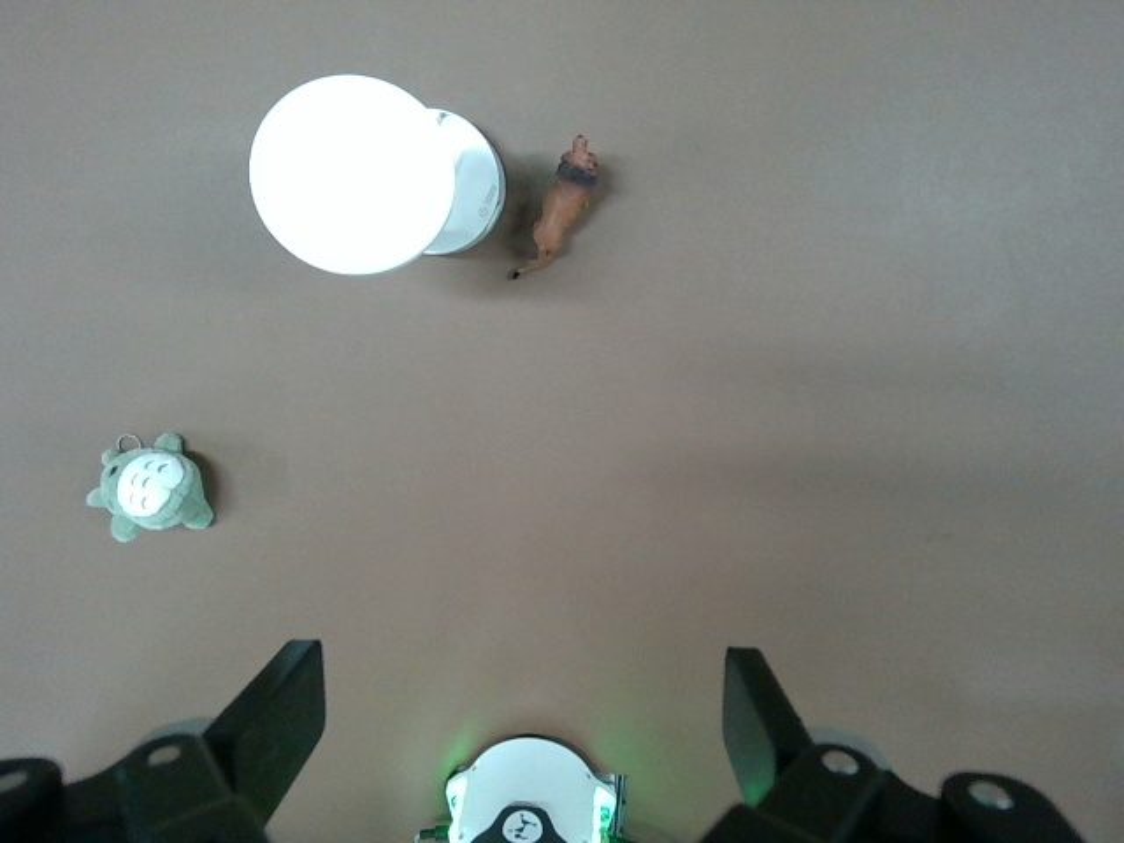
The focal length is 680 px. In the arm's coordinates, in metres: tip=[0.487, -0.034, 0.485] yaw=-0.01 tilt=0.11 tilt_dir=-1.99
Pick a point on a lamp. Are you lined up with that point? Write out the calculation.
Lamp: at (352, 172)
Going straight down, the gripper lands at: (580, 395)
Gap right in the image ≈ -0.122 m
Gap up in the image ≈ 0.166 m
Image right, in the arm's axes = (cos(yaw), sin(yaw)) = (cos(-0.01), sin(-0.01)) = (1.000, -0.010)
Image up, in the arm's axes = (-sin(yaw), cos(yaw)) = (0.010, 1.000)
Move = gap right × image right + gap up × image up = -0.122 × (1.000, -0.010) + 0.166 × (0.010, 1.000) = (-0.120, 0.167) m
Target = tip + move = (0.487, -0.034) + (-0.120, 0.167) = (0.367, 0.133) m
Distance to move = √((-0.120)² + 0.167²) = 0.206 m
Lined up (within 0.02 m)? 0.206 ≥ 0.02, so no
